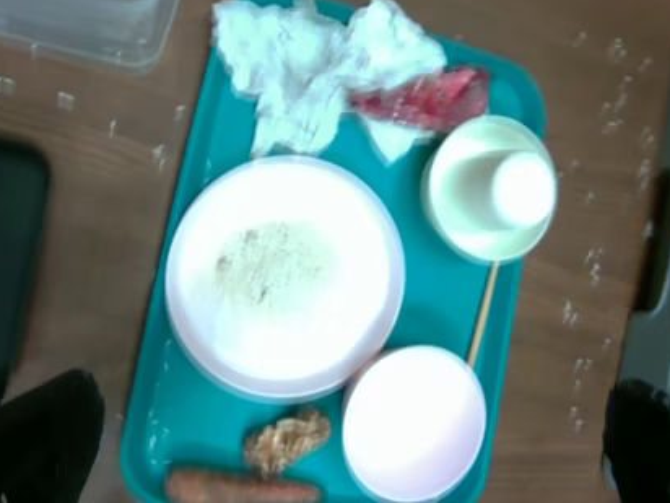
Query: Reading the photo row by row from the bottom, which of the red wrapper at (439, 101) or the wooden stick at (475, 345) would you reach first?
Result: the wooden stick
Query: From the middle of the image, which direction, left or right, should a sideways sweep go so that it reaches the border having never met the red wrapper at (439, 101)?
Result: left
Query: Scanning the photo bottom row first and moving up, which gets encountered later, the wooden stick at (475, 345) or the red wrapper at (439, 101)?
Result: the red wrapper
